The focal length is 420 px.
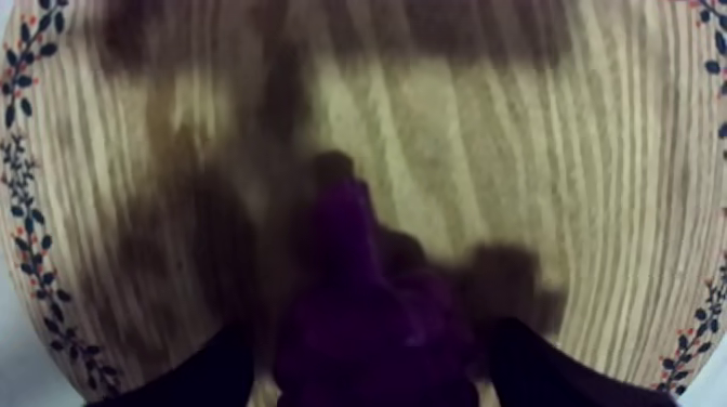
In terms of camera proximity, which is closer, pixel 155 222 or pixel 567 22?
pixel 567 22

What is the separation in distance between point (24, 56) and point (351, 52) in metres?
0.130

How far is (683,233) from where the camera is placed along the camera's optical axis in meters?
0.131

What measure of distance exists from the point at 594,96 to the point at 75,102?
0.606 ft

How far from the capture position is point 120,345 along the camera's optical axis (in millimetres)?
155

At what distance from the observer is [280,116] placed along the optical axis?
5.04 inches

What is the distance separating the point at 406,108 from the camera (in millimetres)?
127

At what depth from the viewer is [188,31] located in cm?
12.0

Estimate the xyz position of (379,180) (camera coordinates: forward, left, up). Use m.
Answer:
(0.133, -0.005, 0.009)

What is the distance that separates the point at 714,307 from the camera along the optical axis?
5.40 inches

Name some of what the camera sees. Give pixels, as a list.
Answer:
- grapes (364, 304)

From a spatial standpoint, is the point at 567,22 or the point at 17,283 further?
the point at 17,283

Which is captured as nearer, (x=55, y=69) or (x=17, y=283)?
(x=55, y=69)

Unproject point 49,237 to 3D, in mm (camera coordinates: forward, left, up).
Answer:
(139, 132, -13)

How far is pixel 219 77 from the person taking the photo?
4.92 inches

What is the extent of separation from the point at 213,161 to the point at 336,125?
0.142 feet

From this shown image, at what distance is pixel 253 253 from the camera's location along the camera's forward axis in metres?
0.142
